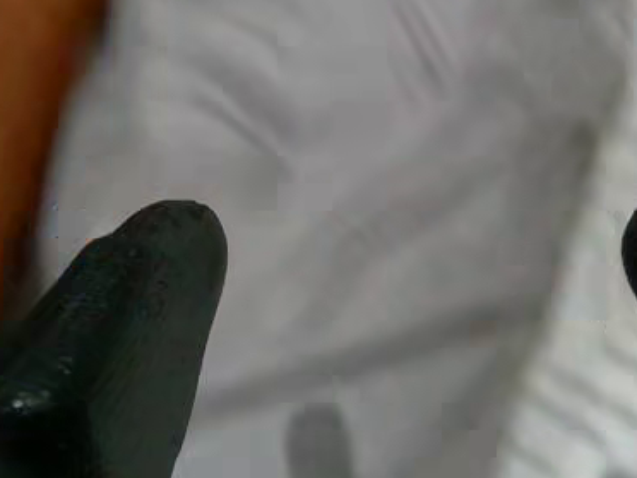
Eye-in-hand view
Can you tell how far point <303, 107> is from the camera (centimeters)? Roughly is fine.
That's 28 cm.
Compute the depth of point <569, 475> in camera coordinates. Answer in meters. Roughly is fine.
0.20 m.
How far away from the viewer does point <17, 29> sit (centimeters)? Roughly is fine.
28 cm.
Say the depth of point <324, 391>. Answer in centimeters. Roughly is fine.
About 20 cm from the camera.
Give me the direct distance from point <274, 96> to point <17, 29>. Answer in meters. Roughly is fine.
About 0.10 m apart.
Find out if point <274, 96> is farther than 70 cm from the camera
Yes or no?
no
